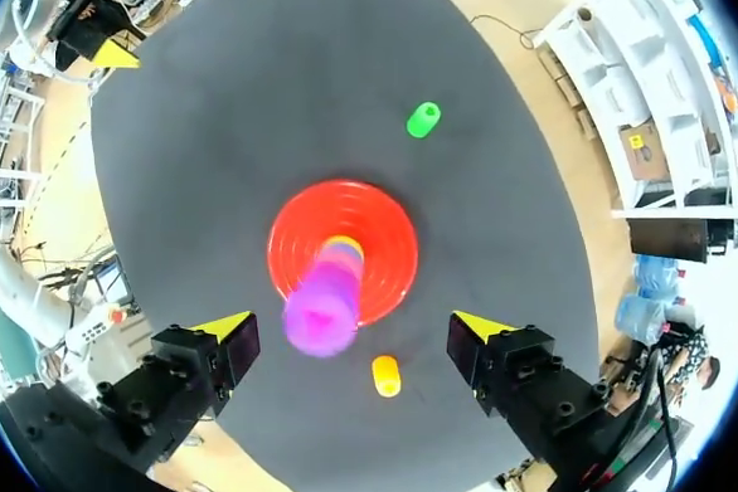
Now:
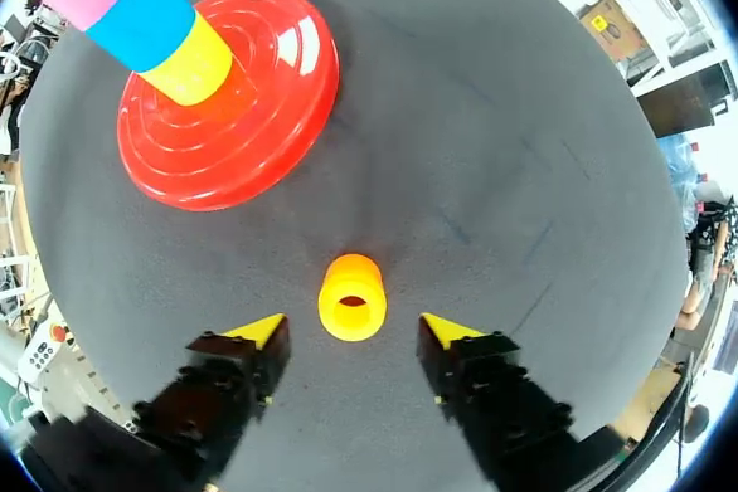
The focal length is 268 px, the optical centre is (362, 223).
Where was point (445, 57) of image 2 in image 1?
[472, 277]
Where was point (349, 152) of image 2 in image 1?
[407, 319]
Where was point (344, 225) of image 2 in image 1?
[394, 348]
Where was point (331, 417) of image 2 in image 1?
[354, 419]
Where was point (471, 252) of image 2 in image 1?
[442, 368]
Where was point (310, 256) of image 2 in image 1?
[375, 356]
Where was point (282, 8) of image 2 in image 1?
[403, 231]
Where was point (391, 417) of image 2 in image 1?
[381, 424]
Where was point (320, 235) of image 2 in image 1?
[382, 349]
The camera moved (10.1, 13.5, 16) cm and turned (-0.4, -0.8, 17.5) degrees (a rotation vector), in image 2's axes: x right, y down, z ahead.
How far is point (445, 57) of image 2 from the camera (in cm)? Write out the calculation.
Same point in image 1: (472, 277)
Lens distortion: too large to triangulate
Estimated depth: about 15.1 cm
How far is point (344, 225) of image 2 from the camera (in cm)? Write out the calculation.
Same point in image 1: (394, 348)
Lens distortion: too large to triangulate
Estimated depth: about 15.2 cm
